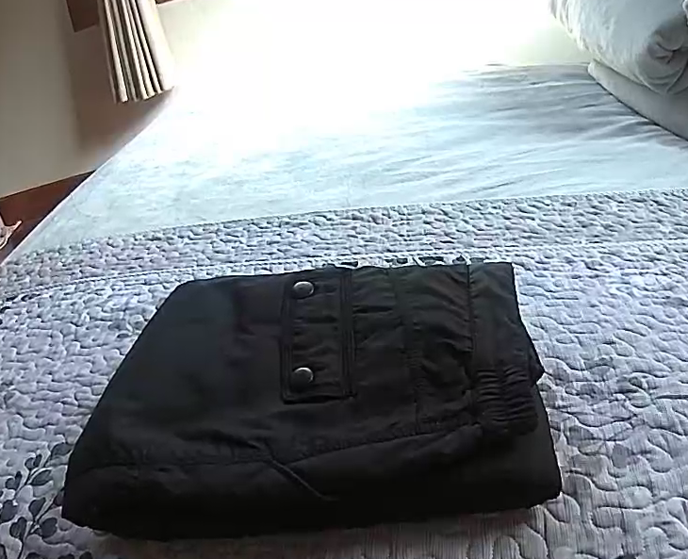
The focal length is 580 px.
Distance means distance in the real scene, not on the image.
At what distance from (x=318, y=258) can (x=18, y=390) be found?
0.38 m

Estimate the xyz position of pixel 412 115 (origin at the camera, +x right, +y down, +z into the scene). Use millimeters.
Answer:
(138, -350, 1186)

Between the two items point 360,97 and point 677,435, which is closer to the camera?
point 677,435

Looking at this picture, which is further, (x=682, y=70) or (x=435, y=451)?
(x=682, y=70)

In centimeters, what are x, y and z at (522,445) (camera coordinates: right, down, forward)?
(11.1, 10.0, 33.6)

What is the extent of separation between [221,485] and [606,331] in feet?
1.18

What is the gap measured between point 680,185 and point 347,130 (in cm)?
64.4

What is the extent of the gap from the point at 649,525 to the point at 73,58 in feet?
8.11

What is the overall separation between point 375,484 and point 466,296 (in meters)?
0.16

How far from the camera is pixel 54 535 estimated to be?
0.37 meters

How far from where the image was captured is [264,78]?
5.852 feet

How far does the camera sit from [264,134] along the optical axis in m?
1.22

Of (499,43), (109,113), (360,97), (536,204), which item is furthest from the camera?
(109,113)

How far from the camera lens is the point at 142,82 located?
199.6 centimetres

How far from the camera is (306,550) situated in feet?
1.12

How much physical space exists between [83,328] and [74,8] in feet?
6.41

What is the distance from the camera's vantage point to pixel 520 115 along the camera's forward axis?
111.4 cm

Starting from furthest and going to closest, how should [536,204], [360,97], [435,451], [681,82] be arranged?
[360,97] → [681,82] → [536,204] → [435,451]

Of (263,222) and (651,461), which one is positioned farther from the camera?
(263,222)

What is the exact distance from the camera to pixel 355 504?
325 millimetres

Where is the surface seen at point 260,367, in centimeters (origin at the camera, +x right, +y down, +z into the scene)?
(-5.8, 6.0, 39.9)

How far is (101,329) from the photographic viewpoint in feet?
2.07

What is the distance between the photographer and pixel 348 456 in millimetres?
327
